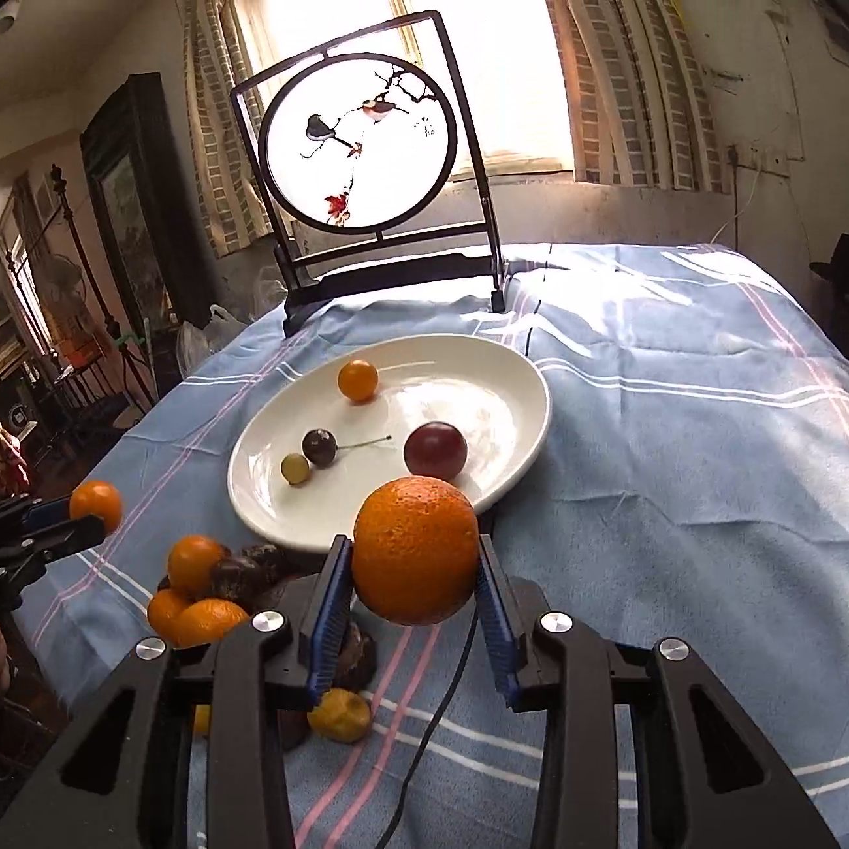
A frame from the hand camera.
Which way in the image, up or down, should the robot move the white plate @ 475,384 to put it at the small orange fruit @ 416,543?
down
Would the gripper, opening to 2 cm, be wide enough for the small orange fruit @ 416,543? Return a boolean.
false
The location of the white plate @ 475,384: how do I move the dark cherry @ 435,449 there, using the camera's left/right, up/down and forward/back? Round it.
4 cm to the right, then 6 cm up, then 9 cm forward
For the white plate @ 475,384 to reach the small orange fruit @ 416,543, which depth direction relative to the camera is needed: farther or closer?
closer
